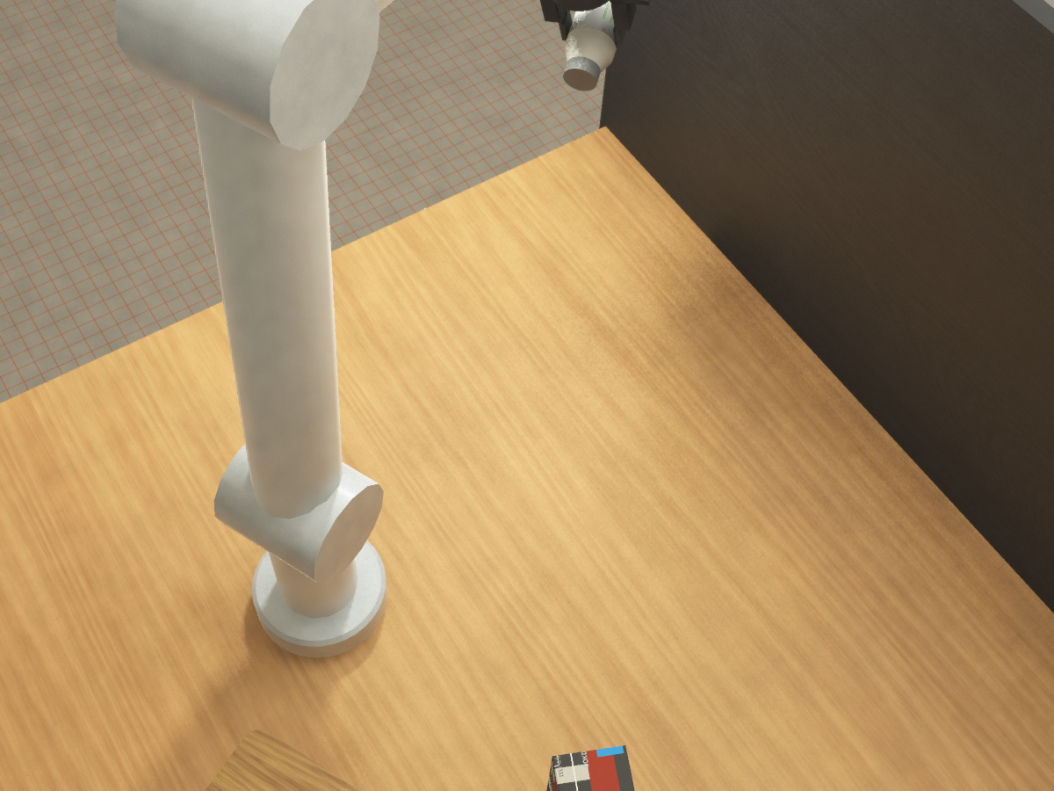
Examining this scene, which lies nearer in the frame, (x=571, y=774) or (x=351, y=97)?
(x=351, y=97)

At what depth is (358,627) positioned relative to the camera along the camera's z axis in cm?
115.2

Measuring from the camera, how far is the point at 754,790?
1118 mm

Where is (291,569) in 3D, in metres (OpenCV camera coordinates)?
(-0.198, 0.146, 1.073)

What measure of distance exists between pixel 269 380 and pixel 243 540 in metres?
0.41

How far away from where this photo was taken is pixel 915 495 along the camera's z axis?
1.28 meters

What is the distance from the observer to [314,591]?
3.628ft

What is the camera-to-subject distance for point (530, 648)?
1182 mm

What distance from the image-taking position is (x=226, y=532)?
48.63 inches

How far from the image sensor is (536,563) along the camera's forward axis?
1.23 m

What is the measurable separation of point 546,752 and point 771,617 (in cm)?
25.0

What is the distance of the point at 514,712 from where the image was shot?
3.767 ft

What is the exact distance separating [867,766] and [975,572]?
23.2 cm

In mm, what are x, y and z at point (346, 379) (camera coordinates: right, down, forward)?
(-188, -17, 1336)

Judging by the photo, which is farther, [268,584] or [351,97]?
[268,584]

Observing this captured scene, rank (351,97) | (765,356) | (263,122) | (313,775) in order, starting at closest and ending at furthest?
(263,122), (351,97), (313,775), (765,356)

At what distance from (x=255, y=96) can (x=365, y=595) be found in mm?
625
